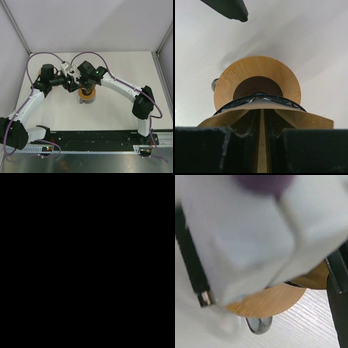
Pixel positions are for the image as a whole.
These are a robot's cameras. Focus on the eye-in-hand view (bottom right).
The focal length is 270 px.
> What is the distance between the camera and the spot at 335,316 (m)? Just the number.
0.138
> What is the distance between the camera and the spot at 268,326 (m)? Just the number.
0.353
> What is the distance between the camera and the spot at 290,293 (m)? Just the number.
0.259
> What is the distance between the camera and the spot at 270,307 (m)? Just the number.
0.253
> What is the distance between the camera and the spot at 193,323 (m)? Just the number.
0.328
